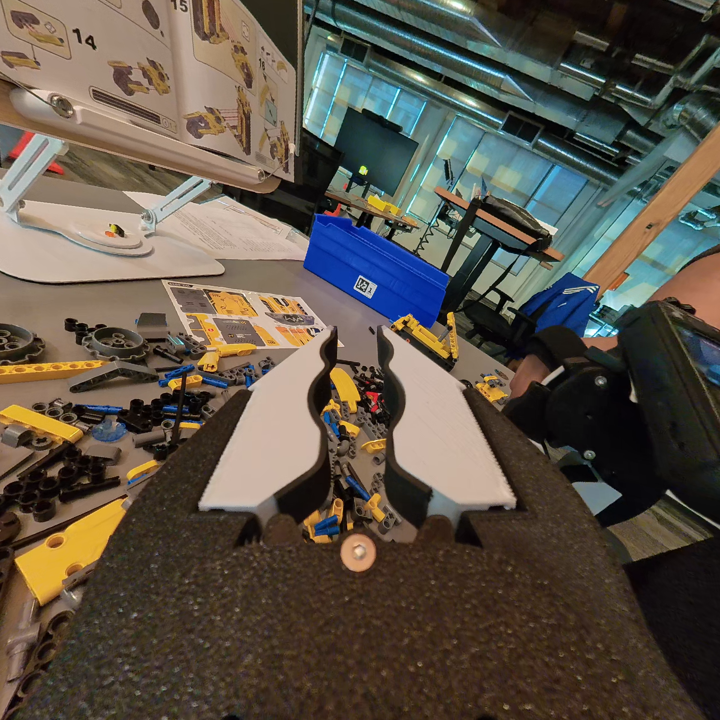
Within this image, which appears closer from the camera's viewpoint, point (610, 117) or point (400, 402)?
point (400, 402)

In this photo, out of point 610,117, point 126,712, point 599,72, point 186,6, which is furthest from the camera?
point 610,117

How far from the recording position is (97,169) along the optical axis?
8.150ft

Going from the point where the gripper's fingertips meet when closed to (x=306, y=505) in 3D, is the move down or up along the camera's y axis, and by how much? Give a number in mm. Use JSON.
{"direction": "down", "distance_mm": 49}

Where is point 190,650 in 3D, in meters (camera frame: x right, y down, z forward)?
(-0.023, 0.040, 0.041)

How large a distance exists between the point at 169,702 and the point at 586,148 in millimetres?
7108

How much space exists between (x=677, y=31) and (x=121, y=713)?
191.49 inches

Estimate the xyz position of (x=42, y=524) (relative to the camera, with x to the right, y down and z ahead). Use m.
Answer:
(-0.148, 0.077, 0.141)

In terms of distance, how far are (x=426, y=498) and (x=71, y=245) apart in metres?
0.42

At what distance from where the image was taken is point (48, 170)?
203.2 centimetres

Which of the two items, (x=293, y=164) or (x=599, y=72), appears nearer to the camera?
(x=293, y=164)

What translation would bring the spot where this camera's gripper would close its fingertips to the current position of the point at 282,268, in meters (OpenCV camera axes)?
(-0.142, -0.154, 0.404)

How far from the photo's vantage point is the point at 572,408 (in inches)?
6.45

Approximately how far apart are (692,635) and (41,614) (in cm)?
38.8

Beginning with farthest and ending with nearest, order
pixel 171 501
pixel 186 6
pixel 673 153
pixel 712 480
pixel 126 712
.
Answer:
pixel 673 153 > pixel 186 6 > pixel 712 480 > pixel 171 501 > pixel 126 712

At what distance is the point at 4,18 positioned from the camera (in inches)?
6.73

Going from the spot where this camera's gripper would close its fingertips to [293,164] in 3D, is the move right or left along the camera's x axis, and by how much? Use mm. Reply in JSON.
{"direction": "left", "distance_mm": 94}

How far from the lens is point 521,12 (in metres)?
3.58

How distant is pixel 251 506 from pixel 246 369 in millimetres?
231

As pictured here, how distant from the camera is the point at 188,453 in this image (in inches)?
2.91

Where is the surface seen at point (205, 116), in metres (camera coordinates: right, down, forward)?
(-0.144, -0.227, 0.280)

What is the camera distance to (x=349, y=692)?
0.04 meters

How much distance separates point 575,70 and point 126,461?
5.05 meters

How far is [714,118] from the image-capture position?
102.14 inches

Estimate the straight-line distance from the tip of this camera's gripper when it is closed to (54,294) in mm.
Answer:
280

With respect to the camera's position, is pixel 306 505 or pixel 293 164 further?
pixel 293 164

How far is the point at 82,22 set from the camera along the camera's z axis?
198 mm
